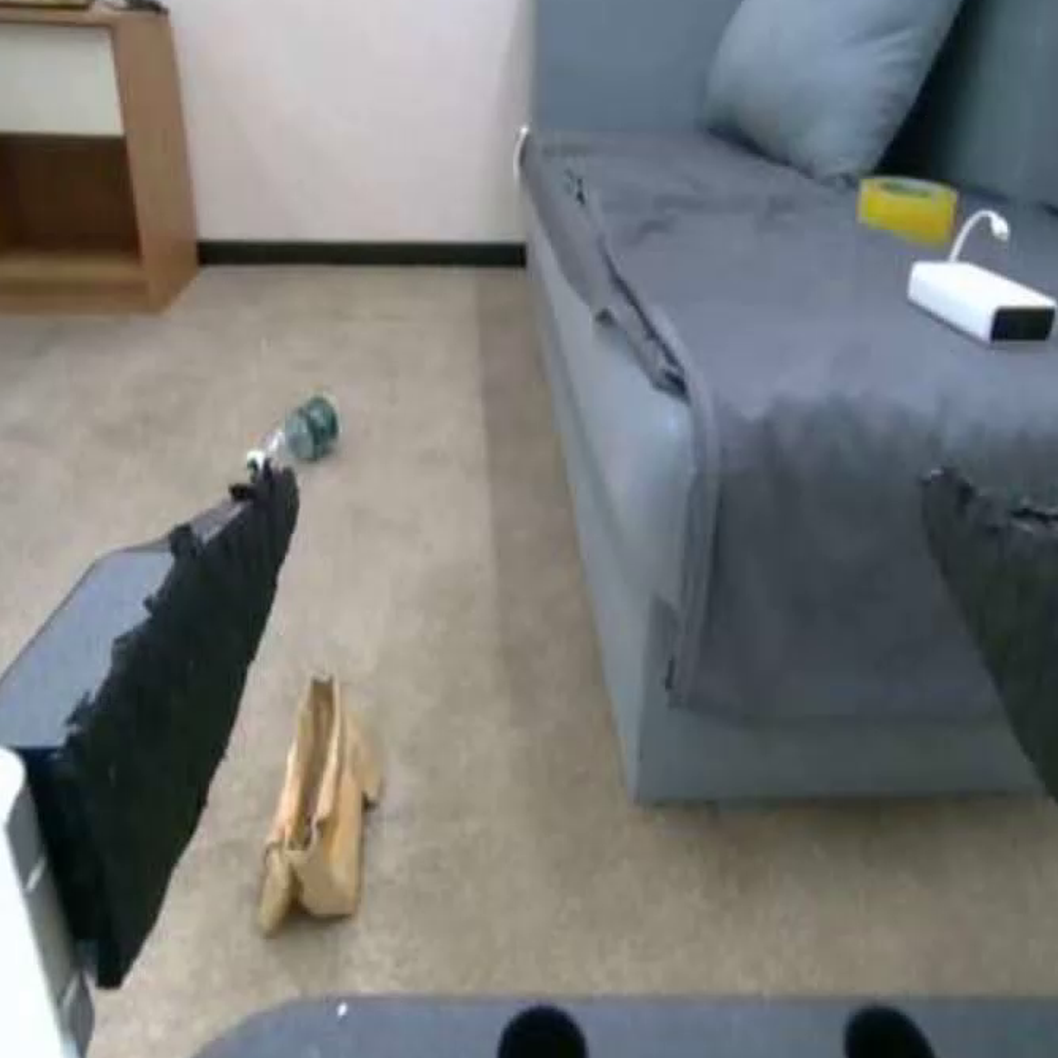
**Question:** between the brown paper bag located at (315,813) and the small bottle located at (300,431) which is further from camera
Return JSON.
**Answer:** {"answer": "small bottle"}

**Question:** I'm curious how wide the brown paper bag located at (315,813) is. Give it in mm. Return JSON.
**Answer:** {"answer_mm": 74}

